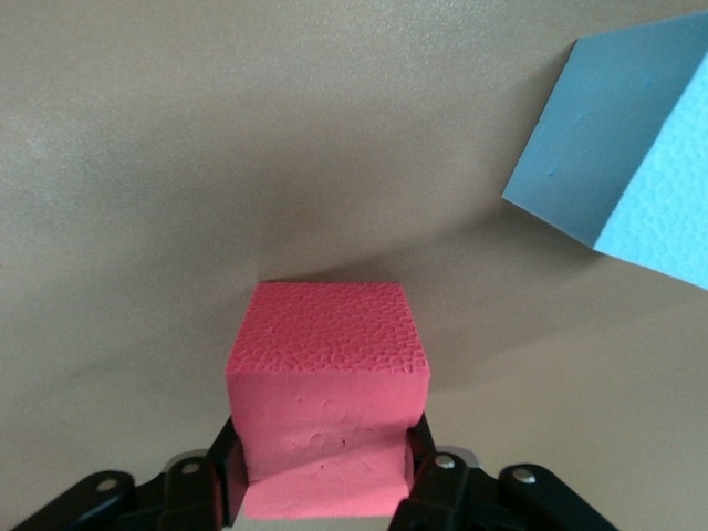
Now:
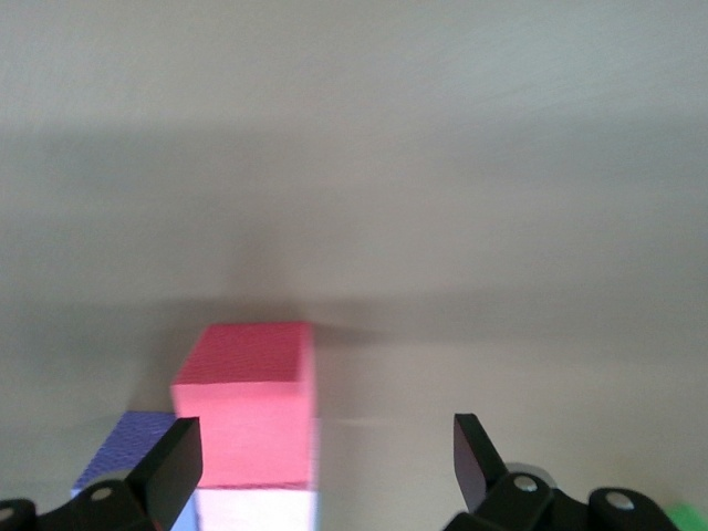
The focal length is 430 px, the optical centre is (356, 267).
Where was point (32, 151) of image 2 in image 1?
out of view
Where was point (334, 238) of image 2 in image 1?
out of view
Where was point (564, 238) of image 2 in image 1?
[76, 313]
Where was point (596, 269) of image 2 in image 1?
[149, 333]
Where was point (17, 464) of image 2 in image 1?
out of view
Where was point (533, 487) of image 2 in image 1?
on the gripper
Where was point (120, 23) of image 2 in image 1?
out of view
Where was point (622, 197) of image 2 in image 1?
[107, 238]
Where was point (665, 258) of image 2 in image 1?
[231, 288]
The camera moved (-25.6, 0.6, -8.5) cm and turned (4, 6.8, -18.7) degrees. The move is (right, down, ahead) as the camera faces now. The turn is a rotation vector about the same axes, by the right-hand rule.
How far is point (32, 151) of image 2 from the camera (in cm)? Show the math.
Same point in image 1: out of view, so can't triangulate
Estimated depth ≈ 21.5 cm
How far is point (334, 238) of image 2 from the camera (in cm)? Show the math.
Same point in image 1: out of view, so can't triangulate
Estimated depth ≈ 23.7 cm
